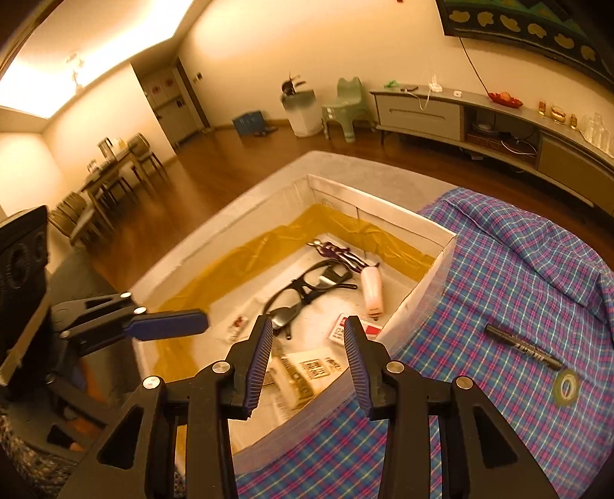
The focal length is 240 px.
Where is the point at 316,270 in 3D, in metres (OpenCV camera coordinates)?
(0.014, 0.031, 0.353)

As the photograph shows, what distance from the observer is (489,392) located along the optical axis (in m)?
0.165

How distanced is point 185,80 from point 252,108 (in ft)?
7.924

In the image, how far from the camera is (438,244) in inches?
8.04

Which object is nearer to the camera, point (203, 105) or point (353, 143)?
point (353, 143)

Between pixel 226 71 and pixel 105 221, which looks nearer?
pixel 105 221

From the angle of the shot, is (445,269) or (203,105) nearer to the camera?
(445,269)

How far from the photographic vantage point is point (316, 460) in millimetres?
174

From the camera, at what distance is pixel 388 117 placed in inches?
53.73

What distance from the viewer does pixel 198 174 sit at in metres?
2.423

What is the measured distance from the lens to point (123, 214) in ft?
8.522

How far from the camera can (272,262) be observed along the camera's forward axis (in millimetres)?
353

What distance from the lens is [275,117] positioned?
2.752 m

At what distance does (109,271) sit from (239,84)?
9.546ft

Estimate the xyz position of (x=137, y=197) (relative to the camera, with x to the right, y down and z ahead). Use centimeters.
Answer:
(-256.9, -83.0, 290.3)

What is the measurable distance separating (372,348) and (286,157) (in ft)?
6.652

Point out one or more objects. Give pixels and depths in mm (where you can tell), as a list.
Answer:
- white box [408,221]: 221 mm
- grey table [245,199]: 591 mm
- small clear tube [238,327]
- pink stapler [372,290]: 263 mm
- black glasses [307,294]
- plaid cloth [520,269]

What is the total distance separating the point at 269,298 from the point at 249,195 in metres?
0.345
